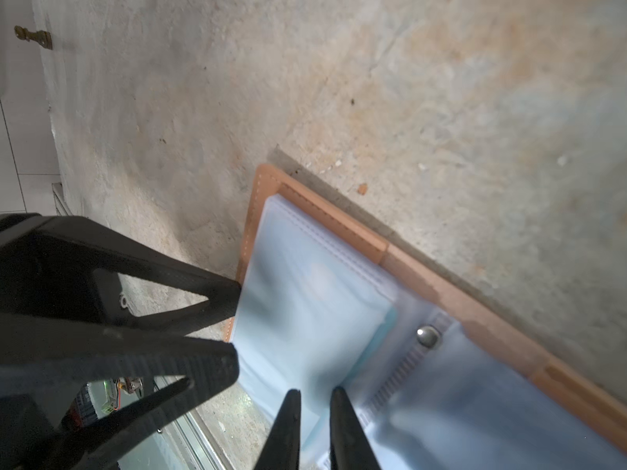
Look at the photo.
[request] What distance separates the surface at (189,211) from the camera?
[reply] 165mm
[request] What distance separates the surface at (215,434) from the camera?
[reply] 196mm
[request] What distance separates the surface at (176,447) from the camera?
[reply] 249mm
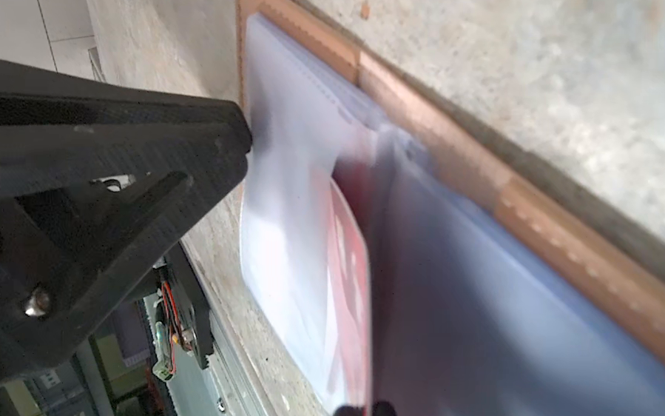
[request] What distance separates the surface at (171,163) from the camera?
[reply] 134mm
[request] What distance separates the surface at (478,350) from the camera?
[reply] 92mm
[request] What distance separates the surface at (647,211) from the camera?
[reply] 60mm
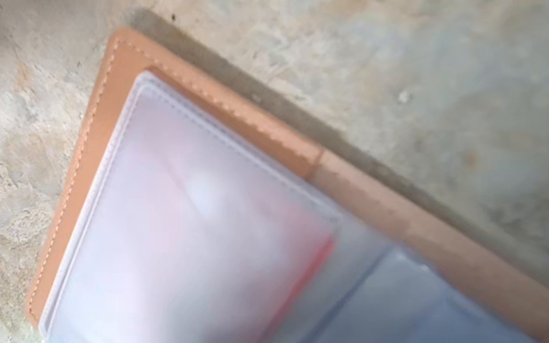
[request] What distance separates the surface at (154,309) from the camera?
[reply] 116mm
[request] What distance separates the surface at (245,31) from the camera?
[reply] 100mm
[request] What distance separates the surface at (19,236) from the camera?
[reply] 140mm
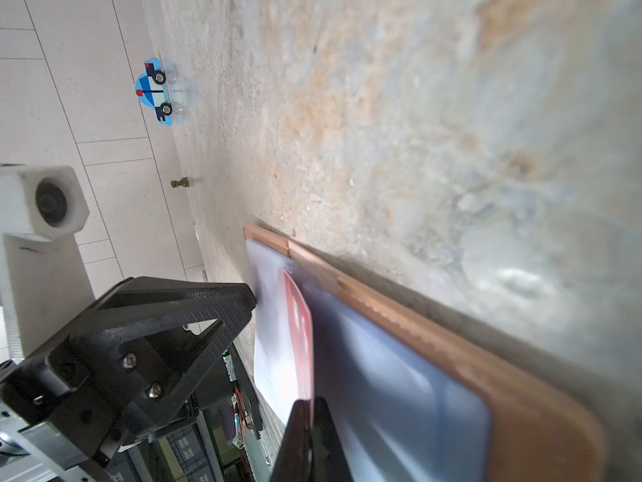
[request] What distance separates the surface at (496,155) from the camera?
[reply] 43mm
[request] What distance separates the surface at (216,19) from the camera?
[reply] 142mm
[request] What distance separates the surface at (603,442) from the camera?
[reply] 38mm
